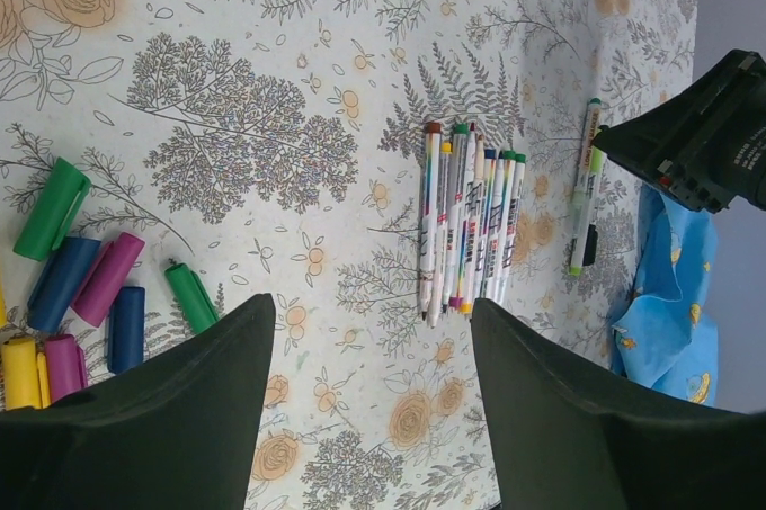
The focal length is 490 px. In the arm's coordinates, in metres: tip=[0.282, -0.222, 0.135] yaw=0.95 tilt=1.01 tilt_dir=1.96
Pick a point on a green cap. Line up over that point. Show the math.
Green cap: pixel (67, 188)
Spot straight below the gripper: (216, 267)
Error right in the image ≈ -0.065 m
Error up in the image ≈ 0.037 m
Image right, in the arm's axes = (cos(yaw), sin(yaw)) = (cos(0.95), sin(0.95)) = (0.582, 0.813)
Image up, in the arm's axes = (-sin(yaw), cos(yaw)) = (-0.813, 0.582)
Move = error right × image right + error up × image up = -0.065 × (0.582, 0.813) + 0.037 × (-0.813, 0.582) = (-0.068, -0.031) m
Target = tip + move = (0.282, -0.222) + (-0.068, -0.031) = (0.214, -0.253) m
Length of the move = √((-0.068)² + (-0.031)²) = 0.075 m
Lined up already (within 0.02 m)? 0.075 ≥ 0.02, so no
